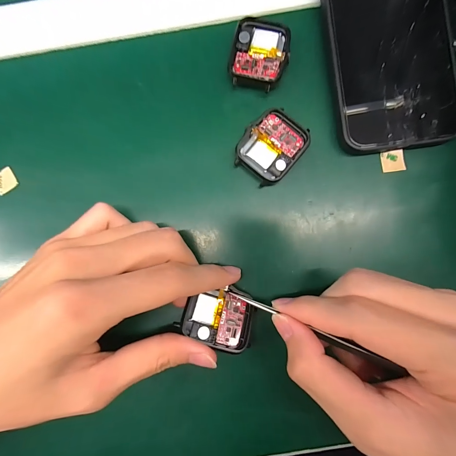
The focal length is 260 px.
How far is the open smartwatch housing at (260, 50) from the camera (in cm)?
18.1
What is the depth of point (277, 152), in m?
0.170
